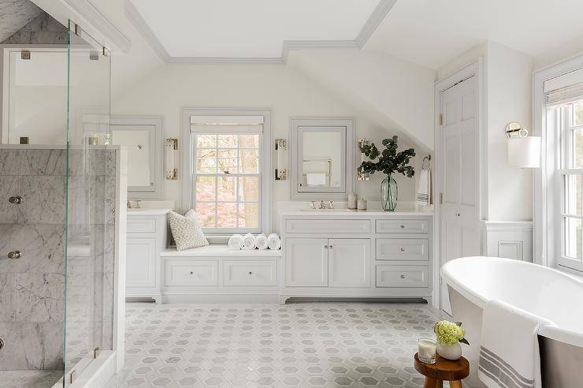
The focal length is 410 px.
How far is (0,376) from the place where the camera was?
2473 millimetres

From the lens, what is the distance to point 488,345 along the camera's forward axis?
1.89 meters

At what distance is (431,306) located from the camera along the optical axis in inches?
166

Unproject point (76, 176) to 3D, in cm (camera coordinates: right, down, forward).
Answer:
(-114, -9, 218)

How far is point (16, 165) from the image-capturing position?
2.46 metres

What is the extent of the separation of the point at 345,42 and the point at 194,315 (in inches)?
120

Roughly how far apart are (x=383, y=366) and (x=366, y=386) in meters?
0.33

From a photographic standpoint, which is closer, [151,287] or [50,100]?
[50,100]

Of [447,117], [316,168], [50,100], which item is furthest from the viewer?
[316,168]

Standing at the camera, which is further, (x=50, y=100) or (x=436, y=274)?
(x=436, y=274)

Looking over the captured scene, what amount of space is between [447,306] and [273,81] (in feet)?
9.89

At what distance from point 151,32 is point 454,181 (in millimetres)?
3156

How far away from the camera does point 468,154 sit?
356 centimetres

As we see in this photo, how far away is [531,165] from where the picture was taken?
2.96 metres

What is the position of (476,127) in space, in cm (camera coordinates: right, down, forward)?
(153, -55, 341)

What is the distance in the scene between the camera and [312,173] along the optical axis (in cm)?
479

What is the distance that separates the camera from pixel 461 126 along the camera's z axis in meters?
3.69

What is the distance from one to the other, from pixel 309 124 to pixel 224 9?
173 cm

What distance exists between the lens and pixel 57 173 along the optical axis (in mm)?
2482

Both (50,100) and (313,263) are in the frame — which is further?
(313,263)

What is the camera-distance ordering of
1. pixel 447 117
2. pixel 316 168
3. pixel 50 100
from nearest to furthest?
pixel 50 100 < pixel 447 117 < pixel 316 168

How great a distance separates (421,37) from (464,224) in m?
1.70

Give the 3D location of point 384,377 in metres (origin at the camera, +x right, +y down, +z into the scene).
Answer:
(0.60, 1.19, 2.66)
